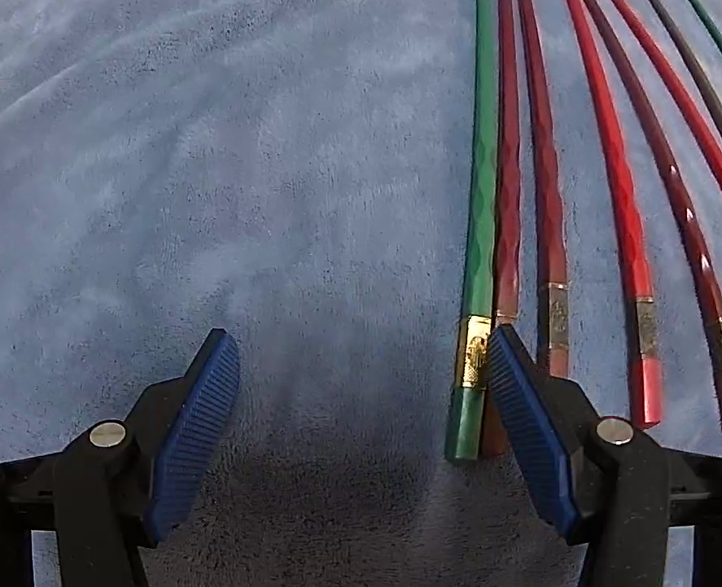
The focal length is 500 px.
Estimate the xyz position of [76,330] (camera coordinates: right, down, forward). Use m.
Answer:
(-0.081, 0.014, 0.128)

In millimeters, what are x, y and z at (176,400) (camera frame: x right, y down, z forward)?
(-35, 22, 91)

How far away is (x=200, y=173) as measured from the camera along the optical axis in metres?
0.146

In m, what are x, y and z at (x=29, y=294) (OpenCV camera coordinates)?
(-0.101, 0.005, 0.130)

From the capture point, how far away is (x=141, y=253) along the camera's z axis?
137 millimetres

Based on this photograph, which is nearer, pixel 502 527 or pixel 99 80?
pixel 502 527

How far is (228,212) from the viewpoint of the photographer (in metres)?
0.142

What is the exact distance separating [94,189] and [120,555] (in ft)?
0.400

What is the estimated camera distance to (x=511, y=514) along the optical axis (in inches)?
4.76

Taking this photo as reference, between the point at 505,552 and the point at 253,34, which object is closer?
the point at 505,552

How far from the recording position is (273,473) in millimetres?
121

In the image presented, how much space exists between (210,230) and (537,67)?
13.5 centimetres

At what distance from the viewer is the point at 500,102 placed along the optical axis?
16.4 centimetres

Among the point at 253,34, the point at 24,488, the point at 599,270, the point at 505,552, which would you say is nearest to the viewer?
the point at 24,488

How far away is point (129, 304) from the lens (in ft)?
0.432

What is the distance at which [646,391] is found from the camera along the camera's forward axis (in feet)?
0.422

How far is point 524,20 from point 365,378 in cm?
15.9

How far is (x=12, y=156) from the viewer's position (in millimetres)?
142

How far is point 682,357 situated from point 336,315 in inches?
4.35

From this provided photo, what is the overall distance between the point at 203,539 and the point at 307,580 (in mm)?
28

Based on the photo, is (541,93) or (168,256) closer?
(168,256)

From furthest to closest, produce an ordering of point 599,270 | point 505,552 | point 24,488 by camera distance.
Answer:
1. point 599,270
2. point 505,552
3. point 24,488

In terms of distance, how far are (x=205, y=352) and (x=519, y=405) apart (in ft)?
0.222
